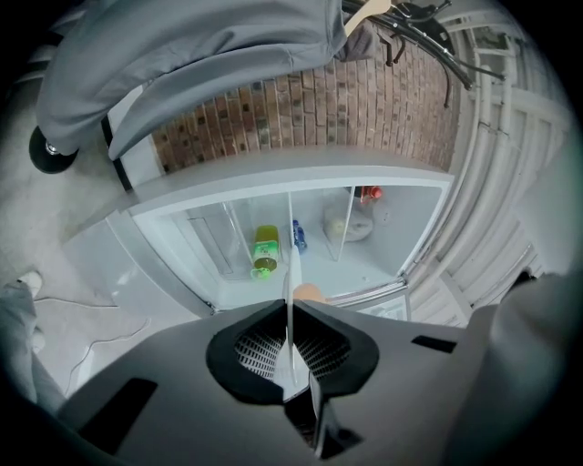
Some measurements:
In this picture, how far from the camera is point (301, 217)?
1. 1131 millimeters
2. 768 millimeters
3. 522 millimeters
2
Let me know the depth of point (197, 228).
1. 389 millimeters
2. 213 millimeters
1
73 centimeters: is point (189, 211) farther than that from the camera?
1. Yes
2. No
2
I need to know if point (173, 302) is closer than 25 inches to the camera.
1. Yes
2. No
1
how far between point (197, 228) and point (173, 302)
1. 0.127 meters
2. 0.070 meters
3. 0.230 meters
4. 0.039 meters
3
